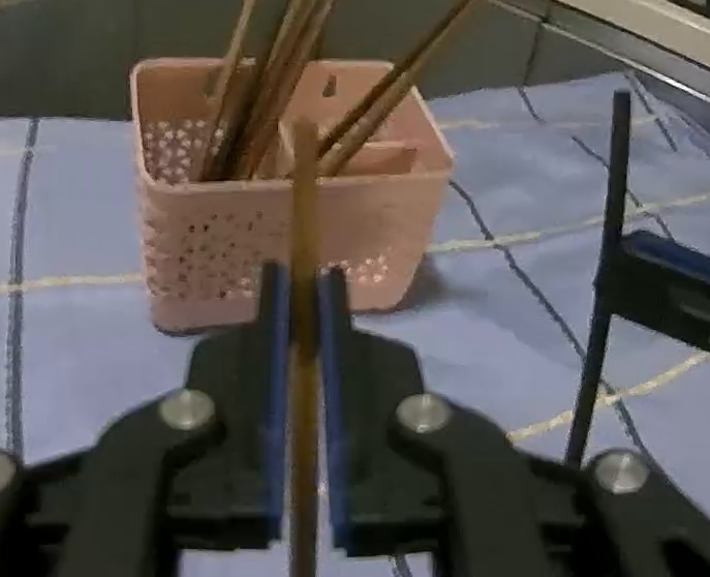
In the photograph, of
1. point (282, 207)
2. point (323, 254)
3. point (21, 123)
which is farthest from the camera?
point (21, 123)

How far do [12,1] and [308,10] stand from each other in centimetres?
43.7

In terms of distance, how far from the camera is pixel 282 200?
0.974 ft

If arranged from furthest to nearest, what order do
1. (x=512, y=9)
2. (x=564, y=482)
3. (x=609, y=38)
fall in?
(x=512, y=9) > (x=609, y=38) > (x=564, y=482)

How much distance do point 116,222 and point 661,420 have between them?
0.370m

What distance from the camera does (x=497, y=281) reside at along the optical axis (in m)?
0.430

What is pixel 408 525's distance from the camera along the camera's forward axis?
73mm

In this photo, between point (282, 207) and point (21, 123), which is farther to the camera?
point (21, 123)

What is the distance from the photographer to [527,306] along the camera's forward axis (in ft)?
1.365

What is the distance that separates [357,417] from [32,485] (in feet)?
0.142

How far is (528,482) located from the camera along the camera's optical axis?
73 millimetres

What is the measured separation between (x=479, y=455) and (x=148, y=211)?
0.789 feet

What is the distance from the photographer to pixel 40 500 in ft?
0.234

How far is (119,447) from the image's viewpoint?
0.249ft

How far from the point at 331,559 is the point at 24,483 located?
0.230 metres

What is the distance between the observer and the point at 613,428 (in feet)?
1.160

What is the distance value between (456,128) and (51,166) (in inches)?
14.12

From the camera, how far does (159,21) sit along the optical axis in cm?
74.4

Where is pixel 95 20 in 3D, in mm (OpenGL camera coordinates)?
(-308, 309, -662)

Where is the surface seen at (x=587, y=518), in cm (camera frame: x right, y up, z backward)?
(2.8, -3.0, -7.2)

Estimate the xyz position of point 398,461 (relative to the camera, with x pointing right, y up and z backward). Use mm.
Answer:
(6, -22, -80)

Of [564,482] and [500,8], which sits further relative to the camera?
[500,8]
